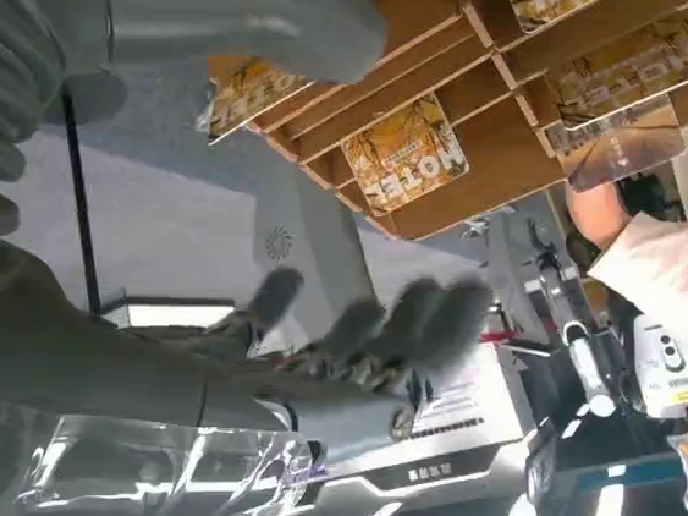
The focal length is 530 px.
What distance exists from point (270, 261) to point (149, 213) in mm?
917

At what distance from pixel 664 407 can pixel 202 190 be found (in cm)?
190.9

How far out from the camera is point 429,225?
0.969ft

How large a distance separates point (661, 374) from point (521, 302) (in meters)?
1.738

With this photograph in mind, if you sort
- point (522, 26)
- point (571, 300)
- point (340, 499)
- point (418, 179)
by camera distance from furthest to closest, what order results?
1. point (340, 499)
2. point (571, 300)
3. point (418, 179)
4. point (522, 26)

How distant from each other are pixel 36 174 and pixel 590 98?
1.872 m

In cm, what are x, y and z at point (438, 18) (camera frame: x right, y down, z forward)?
(3.6, -9.2, 20.0)

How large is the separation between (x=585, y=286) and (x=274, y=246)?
1.445 meters

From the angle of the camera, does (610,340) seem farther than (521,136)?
Yes

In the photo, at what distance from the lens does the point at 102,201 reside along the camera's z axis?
79.04 inches

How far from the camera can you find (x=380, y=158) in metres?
0.258

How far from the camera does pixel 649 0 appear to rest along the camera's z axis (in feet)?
0.655

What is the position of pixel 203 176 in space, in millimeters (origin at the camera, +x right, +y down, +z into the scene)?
(-528, -308, 2032)

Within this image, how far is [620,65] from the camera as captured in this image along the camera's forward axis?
0.654 ft

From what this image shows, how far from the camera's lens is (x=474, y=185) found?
28.3 centimetres

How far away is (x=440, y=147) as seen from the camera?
9.62 inches

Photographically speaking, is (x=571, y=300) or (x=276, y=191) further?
(x=571, y=300)

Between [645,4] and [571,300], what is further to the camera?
[571,300]

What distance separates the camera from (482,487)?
19.193 ft

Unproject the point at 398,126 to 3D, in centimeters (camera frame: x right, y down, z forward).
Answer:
(2.7, -6.3, 25.1)

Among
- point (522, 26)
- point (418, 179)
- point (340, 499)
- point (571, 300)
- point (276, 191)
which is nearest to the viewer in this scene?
point (522, 26)

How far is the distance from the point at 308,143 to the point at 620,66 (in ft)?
0.451

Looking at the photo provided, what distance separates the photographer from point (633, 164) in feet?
0.810
